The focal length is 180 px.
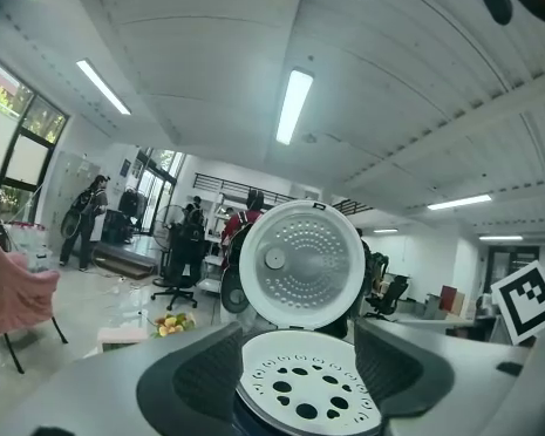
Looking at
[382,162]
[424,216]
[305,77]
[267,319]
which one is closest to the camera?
[267,319]

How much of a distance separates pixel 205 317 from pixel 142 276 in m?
1.612

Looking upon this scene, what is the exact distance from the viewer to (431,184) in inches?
100.73

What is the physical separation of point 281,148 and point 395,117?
1956mm

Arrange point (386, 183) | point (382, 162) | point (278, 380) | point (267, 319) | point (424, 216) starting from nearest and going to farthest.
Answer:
1. point (278, 380)
2. point (267, 319)
3. point (382, 162)
4. point (386, 183)
5. point (424, 216)

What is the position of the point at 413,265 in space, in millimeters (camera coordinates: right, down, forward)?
(4103, 1331, 4054)

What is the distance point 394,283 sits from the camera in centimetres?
264.2

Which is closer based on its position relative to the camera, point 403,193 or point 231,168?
point 403,193

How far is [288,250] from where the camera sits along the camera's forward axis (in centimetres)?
35.1

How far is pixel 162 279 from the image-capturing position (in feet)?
9.581

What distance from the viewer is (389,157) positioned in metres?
2.411

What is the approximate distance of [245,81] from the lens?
1.853m

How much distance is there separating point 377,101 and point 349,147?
39.96 inches

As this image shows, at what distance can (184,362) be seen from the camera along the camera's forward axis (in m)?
0.047

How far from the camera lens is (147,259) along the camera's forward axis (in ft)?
10.683

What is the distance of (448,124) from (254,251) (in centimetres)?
252.7

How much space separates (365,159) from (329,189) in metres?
1.192

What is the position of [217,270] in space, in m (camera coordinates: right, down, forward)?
(-1.161, 1.058, 3.543)

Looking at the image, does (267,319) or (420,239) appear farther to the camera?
(420,239)

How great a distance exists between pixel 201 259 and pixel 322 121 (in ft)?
8.357

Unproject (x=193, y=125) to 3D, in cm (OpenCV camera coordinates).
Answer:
(-145.5, -168.5, 303.2)

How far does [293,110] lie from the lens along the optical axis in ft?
5.678
